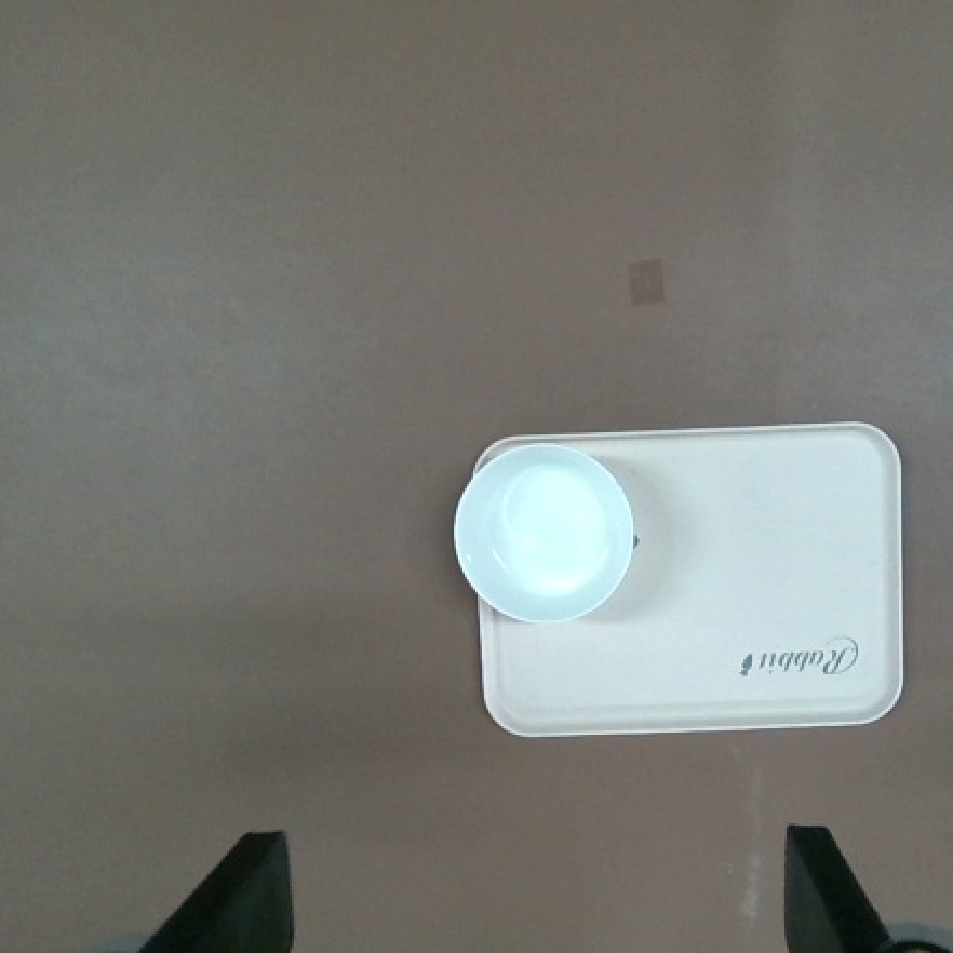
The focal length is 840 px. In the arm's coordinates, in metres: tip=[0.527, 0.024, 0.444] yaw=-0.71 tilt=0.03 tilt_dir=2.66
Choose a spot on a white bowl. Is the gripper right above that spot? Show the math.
White bowl: pixel (541, 524)
Where the gripper would land: (600, 559)
Error right in the picture ≈ -0.041 m
Error up in the picture ≈ 0.025 m
Picture right, in the arm's axes = (cos(yaw), sin(yaw)) = (cos(-0.71), sin(-0.71)) = (0.758, -0.652)
Picture up, in the arm's axes = (-sin(yaw), cos(yaw)) = (0.652, 0.758)
Move = error right * picture right + error up * picture up = -0.041 * (0.758, -0.652) + 0.025 * (0.652, 0.758) = (-0.015, 0.046) m
New position = tip + move = (0.527, 0.024) + (-0.015, 0.046) = (0.512, 0.070) m
Length of the move = sqrt((-0.015)^2 + 0.046^2) = 0.048 m
Lined up (within 0.02 m)? 0.048 >= 0.02, so no
